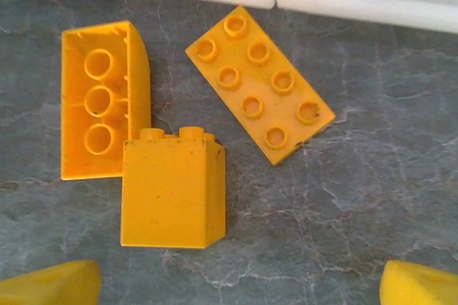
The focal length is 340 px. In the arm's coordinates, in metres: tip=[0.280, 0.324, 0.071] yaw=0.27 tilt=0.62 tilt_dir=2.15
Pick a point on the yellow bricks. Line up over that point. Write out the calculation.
Yellow bricks: pixel (170, 196)
Spot straight below the gripper: (267, 248)
Error right in the image ≈ -0.030 m
Error up in the image ≈ 0.022 m
Image right, in the arm's axes = (cos(yaw), sin(yaw)) = (cos(0.27), sin(0.27)) = (0.964, 0.267)
Image up, in the arm's axes = (-sin(yaw), cos(yaw)) = (-0.267, 0.964)
Move = error right × image right + error up × image up = -0.030 × (0.964, 0.267) + 0.022 × (-0.267, 0.964) = (-0.035, 0.013) m
Goal = tip + move = (0.280, 0.324) + (-0.035, 0.013) = (0.245, 0.337) m
Distance to move = √((-0.035)² + 0.013²) = 0.037 m
Already lined up (within 0.02 m)? 0.037 ≥ 0.02, so no
